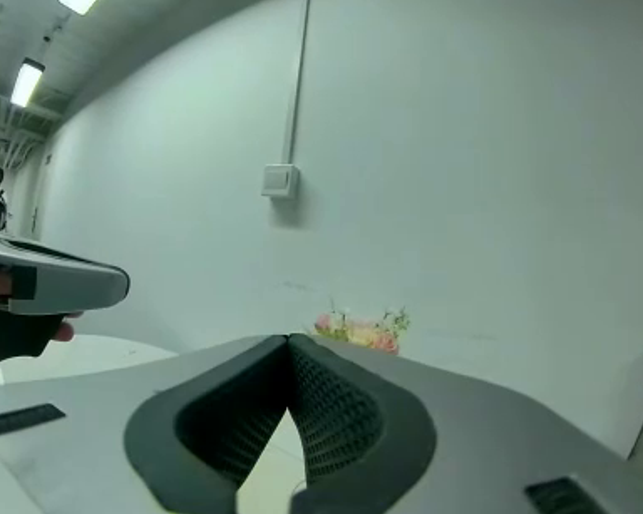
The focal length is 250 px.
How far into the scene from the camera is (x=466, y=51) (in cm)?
47.2

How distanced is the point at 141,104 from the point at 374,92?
1.273 m

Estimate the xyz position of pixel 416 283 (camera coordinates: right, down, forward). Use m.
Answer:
(0.202, 0.060, 0.540)

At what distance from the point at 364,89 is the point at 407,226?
1.232ft

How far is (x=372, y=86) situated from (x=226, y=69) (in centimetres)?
60.3

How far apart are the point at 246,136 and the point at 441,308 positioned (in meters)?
0.715

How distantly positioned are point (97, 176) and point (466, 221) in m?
1.901

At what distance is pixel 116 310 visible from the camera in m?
1.011

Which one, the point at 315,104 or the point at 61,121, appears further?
the point at 61,121

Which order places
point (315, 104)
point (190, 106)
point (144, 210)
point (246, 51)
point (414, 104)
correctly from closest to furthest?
point (414, 104) → point (315, 104) → point (246, 51) → point (190, 106) → point (144, 210)

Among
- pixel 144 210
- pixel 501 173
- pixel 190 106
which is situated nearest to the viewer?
pixel 501 173

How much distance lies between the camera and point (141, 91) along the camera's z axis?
1.030m

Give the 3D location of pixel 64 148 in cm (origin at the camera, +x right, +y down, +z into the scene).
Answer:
(-270.3, -106.2, 171.0)

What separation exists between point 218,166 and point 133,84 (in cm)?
117.8

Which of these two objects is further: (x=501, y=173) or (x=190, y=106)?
(x=190, y=106)

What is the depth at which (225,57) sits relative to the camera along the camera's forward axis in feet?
2.533

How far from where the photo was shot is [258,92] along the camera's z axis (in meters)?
0.703

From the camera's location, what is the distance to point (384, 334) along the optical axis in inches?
14.97

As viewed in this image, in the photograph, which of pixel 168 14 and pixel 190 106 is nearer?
pixel 190 106

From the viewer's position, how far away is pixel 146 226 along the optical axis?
3.010ft

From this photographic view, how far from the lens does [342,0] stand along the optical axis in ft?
1.924

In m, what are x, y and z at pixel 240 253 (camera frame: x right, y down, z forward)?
(-0.236, -0.006, 0.716)

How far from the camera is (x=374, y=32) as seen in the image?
55.6cm
